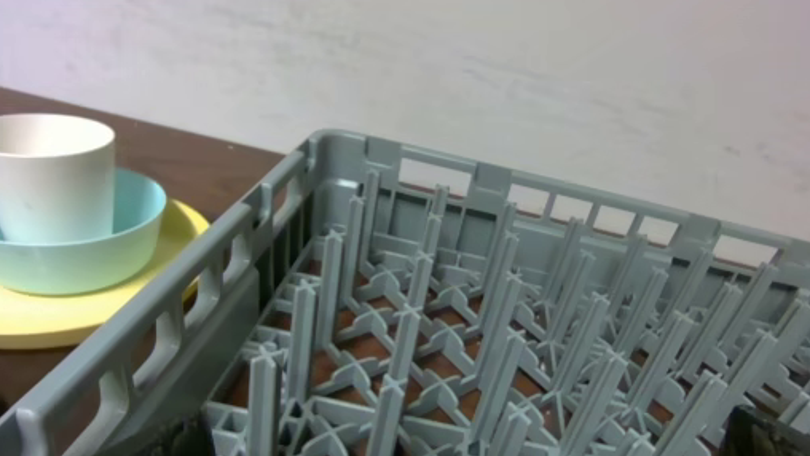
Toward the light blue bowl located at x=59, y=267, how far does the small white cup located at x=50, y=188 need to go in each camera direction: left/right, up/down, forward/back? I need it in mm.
right: 8, down: 47, back: 3
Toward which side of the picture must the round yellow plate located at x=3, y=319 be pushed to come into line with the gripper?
right
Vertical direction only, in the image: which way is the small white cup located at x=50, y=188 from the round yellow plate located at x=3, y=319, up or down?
up
